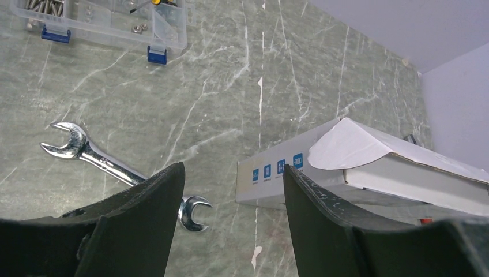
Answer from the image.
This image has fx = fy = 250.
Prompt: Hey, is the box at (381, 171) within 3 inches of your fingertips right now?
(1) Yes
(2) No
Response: 2

